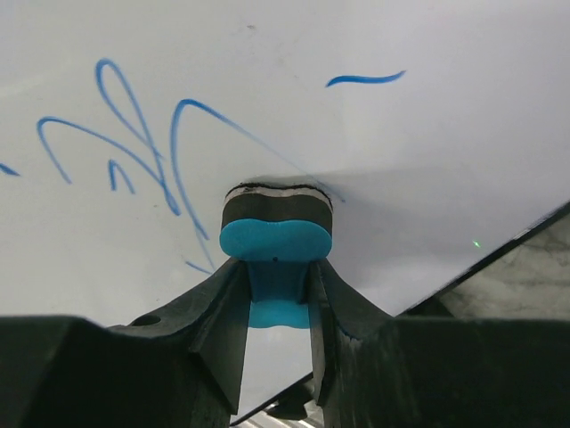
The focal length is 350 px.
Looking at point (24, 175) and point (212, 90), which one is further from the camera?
point (24, 175)

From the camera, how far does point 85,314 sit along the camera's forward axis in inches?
7.53

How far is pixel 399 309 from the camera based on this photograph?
17.9cm

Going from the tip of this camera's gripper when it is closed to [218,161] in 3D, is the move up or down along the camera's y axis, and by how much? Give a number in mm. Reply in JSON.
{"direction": "up", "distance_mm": 36}

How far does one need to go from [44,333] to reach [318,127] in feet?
0.30

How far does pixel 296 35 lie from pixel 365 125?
1.32 inches

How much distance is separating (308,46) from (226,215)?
58 mm

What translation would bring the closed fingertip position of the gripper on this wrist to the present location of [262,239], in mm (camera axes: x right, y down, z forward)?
(-5, -10, -34)

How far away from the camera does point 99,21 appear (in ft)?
0.30

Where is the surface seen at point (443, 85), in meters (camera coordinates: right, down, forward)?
(0.043, -0.036, 0.097)

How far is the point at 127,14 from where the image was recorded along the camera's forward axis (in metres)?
0.09

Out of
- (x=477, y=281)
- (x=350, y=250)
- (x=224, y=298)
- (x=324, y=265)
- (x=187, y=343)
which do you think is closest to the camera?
(x=187, y=343)

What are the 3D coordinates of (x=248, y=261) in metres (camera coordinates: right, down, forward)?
(-0.015, 0.017, 0.122)

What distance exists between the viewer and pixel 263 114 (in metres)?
0.11

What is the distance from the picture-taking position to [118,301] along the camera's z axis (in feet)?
0.60

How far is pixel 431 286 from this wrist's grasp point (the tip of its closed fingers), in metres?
0.07

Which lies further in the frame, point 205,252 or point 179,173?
point 205,252

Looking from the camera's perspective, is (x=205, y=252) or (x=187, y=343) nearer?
(x=187, y=343)

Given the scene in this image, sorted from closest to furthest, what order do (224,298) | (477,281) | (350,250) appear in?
(224,298), (350,250), (477,281)

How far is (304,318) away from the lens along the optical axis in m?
0.14

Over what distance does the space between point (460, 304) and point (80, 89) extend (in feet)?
0.67

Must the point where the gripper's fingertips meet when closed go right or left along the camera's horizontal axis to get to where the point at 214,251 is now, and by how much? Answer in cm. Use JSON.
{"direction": "left", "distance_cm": 2.8}

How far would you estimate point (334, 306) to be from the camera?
0.09 m

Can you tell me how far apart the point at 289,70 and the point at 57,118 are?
0.249 ft

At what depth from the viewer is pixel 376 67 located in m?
0.10

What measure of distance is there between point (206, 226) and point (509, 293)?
157mm

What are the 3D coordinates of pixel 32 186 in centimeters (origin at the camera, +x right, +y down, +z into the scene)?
(-9.8, -1.0, 13.1)
